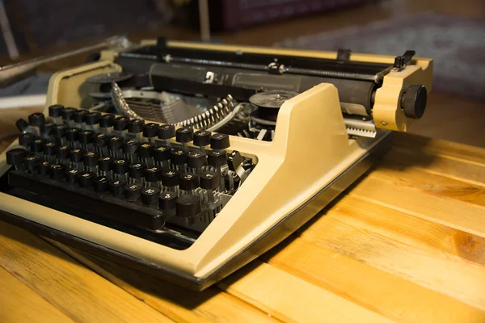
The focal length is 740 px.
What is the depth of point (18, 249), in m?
0.680
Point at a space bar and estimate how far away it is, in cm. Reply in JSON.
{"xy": [87, 199], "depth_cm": 66.7}
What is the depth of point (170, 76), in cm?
83.3
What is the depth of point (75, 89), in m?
0.860
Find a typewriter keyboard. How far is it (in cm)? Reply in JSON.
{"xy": [127, 168], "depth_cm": 67.4}
